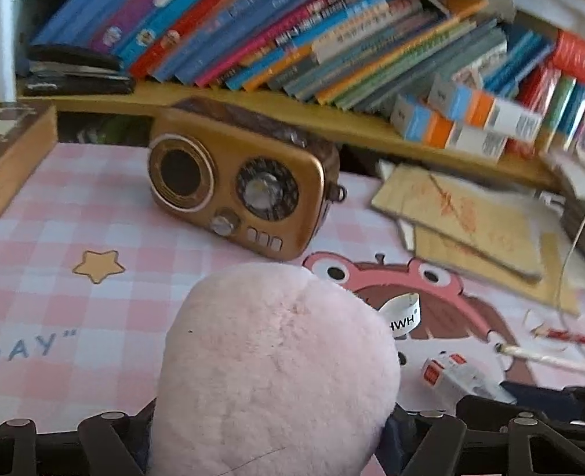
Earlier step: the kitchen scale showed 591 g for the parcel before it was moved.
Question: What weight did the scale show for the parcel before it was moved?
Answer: The scale showed 591 g for the parcel.

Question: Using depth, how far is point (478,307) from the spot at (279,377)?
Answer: 27.4 cm.

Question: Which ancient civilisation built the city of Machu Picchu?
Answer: Machu Picchu was built by the Inca.

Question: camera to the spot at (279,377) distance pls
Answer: 10.3 cm.

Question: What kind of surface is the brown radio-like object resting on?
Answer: A pale, printed flat surface

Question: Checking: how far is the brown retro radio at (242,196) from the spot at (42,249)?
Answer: 14.9 cm.

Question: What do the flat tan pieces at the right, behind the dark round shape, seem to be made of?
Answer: Paper or card

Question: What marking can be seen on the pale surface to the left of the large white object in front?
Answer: There is a tan star shape with a dark outline.

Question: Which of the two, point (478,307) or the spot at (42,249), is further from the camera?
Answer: Point (478,307).

